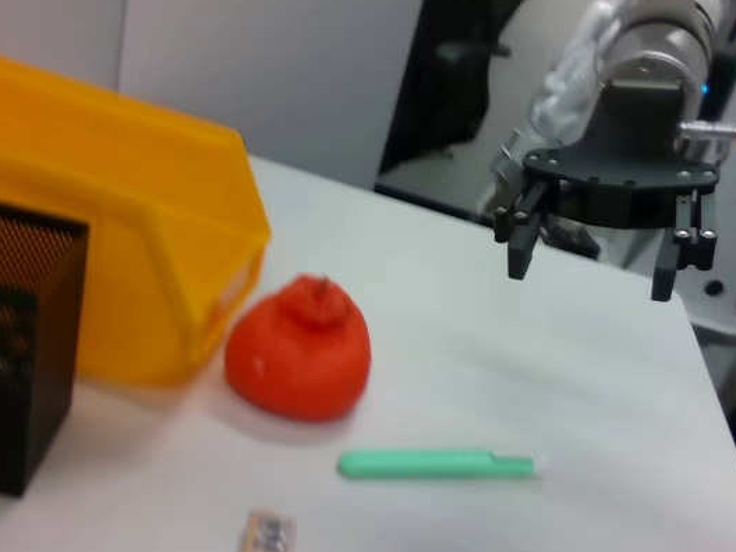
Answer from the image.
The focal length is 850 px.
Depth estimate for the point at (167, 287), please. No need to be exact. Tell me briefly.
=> Looks like 433 millimetres.
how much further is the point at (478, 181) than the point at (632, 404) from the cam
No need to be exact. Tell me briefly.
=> Just about 2023 millimetres.
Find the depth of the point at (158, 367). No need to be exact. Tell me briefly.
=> 460 millimetres from the camera.
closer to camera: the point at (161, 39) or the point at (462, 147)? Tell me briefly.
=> The point at (161, 39), by the look of it.
